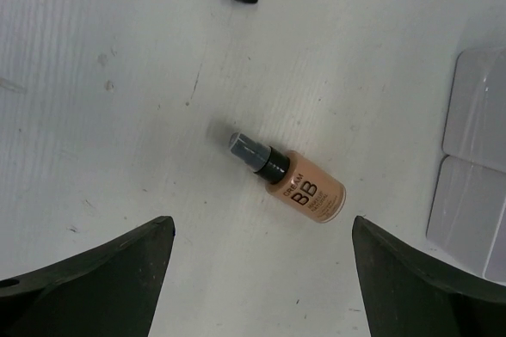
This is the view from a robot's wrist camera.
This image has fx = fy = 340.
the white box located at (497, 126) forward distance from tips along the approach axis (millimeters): 118
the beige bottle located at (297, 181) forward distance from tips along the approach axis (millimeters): 69
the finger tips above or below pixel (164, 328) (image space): above
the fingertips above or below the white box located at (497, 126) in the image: below
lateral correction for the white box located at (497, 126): right
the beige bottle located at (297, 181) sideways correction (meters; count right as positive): +0.021
